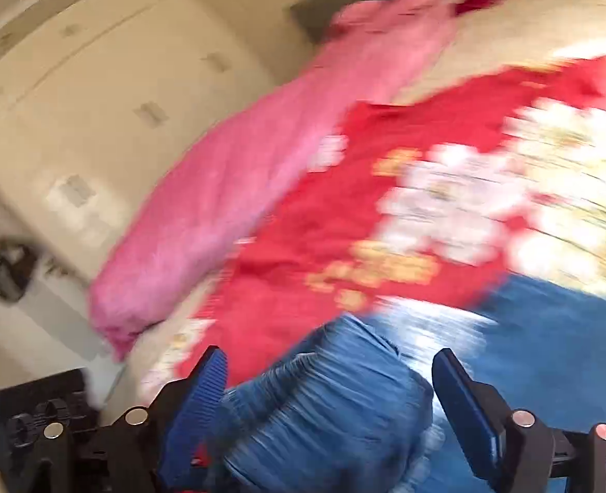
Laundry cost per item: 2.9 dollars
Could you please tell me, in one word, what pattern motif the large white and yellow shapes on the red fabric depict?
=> Flowers
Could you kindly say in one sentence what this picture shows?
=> The picture shows a gripper with blue denim-like fabric between its fingers, in front of a red floral cloth and a long pink bundle of fabric.
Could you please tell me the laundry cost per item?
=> The laundry cost per item is 2.9 dollars.
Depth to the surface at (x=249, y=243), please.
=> 20.9 inches
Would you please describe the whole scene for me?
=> A gripper is positioned over a bed or similar soft surface, with bunched blue denim-like fabric between its fingers. Behind it lie a red floral cloth and a long pink bundle of fabric, with pale cabinet-like panels in the background. The view is tilted and somewhat blurred.
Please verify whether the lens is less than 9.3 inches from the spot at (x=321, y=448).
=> yes
